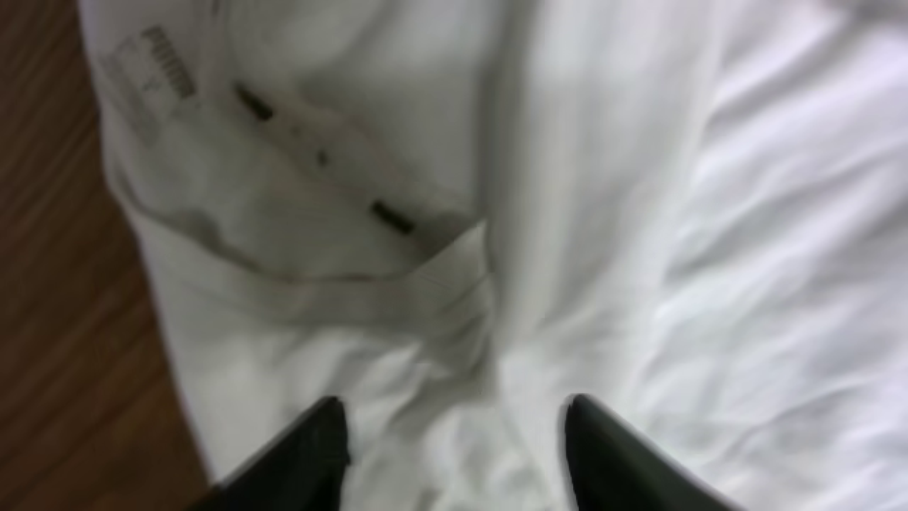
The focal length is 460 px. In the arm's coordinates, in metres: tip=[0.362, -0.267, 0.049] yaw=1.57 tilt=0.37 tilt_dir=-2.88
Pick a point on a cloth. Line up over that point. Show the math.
Cloth: at (525, 203)
Spot straight below the gripper: (471, 342)
Offset right in the image ≈ 0.017 m
Offset up in the image ≈ 0.046 m
Image right, in the arm's axes = (cos(yaw), sin(yaw)) = (cos(1.57), sin(1.57)) = (0.001, 1.000)
Image up, in the arm's axes = (-sin(yaw), cos(yaw)) = (-1.000, 0.001)
Move = offset right * image right + offset up * image up = 0.017 * (0.001, 1.000) + 0.046 * (-1.000, 0.001) = (-0.046, 0.017) m
Target = tip + move = (0.362, -0.267) + (-0.046, 0.017) = (0.316, -0.250) m
Distance to move = sqrt((-0.046)^2 + 0.017^2) = 0.049 m
Lined up before the move (within 0.02 m)? 0.049 >= 0.02, so no
